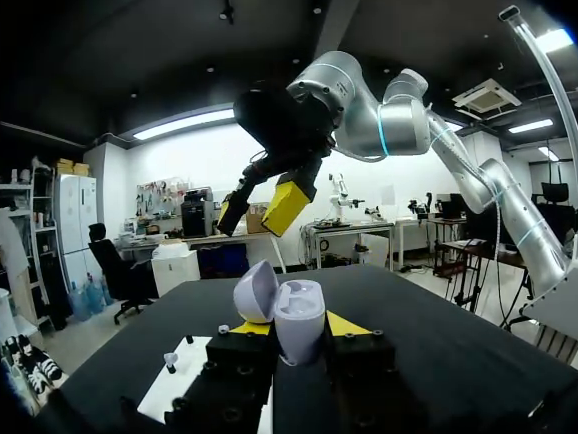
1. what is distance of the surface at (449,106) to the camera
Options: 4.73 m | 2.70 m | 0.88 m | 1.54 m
2.70 m
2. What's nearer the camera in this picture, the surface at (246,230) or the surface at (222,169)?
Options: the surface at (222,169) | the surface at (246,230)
the surface at (246,230)
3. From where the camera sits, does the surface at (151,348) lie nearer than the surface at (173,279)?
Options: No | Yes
Yes
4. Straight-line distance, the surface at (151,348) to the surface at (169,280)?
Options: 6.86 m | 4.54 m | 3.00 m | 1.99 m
1.99 m
